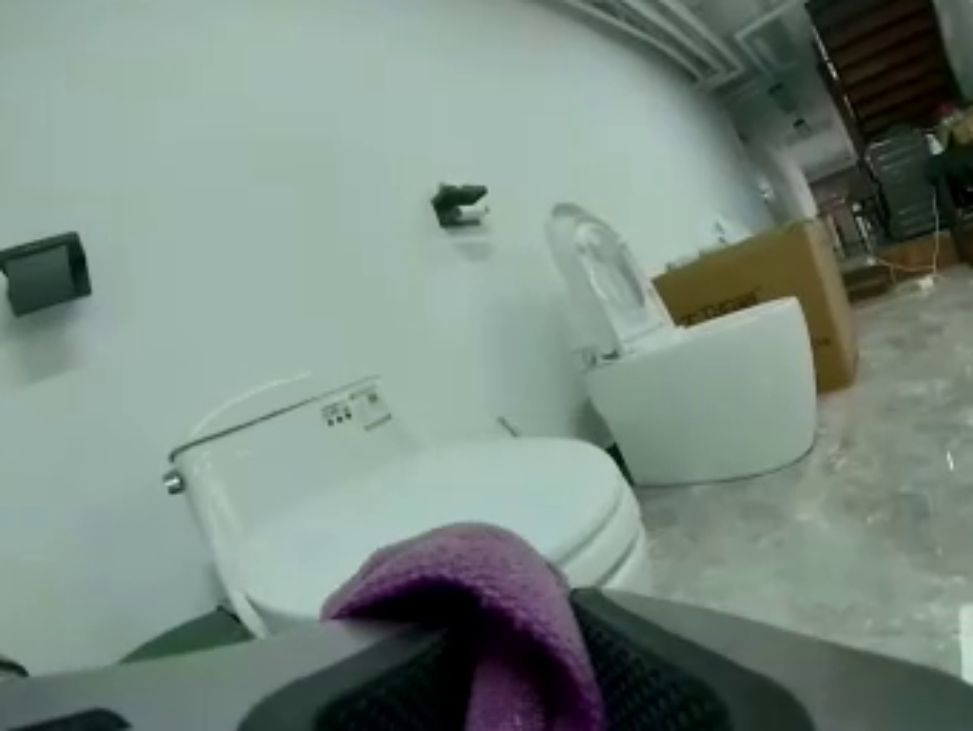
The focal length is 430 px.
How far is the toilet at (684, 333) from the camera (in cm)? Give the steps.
Actual span ≈ 62.2 cm
Edge pixels: (588, 359), (798, 303)
Span in pixels = sqrt((798 - 588)^2 + (359 - 303)^2) = 217 px
Depth = focal length * actual span / span in pixels = 430 * 62.2 / 217 = 123.3 cm
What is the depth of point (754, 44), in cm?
349.9
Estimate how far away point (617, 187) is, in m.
2.184
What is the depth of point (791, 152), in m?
5.544
